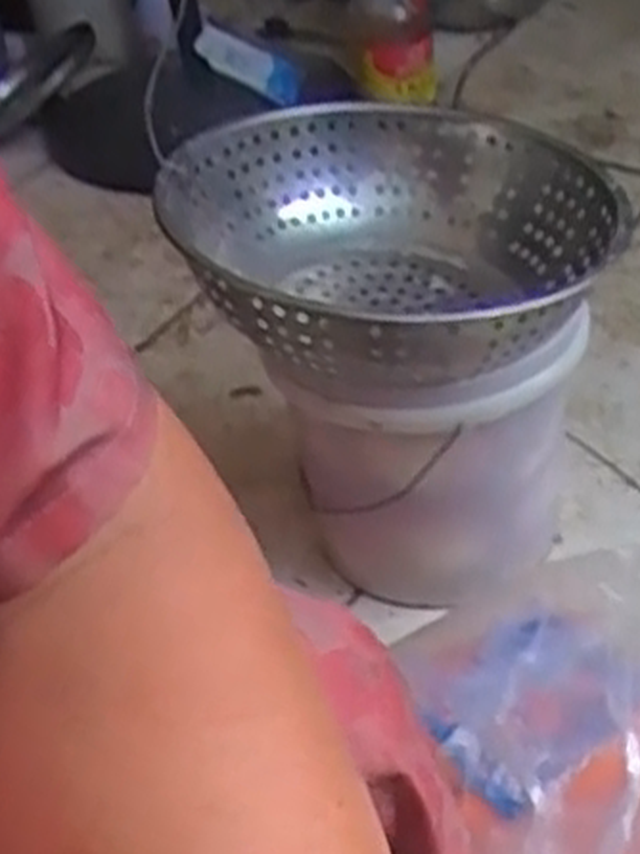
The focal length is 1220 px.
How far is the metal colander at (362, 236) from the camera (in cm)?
88.0
